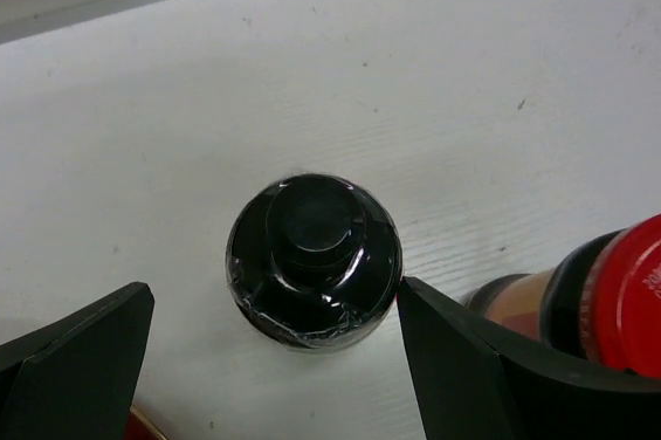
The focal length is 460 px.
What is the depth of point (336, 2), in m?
0.301
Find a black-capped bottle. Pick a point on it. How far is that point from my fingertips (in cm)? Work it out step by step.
Where the fingertips would meet: pixel (273, 290), depth ~ 14.9 cm
Black-capped bottle: pixel (314, 260), depth ~ 11.7 cm
Forward = object depth - fingertip depth = 11.7 - 14.9 = -3.2 cm
Right of the fingertips ~ 1.1 cm
Down from the fingertips ~ -1.2 cm
Total distance = sqrt(forward**2 + right**2 + down**2) = sqrt((-3.2)**2 + 1.1**2 + (-1.2)**2) = 3.6 cm
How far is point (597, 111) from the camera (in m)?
0.270
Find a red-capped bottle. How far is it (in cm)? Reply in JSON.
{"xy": [614, 297], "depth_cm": 11.4}
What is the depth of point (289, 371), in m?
0.244
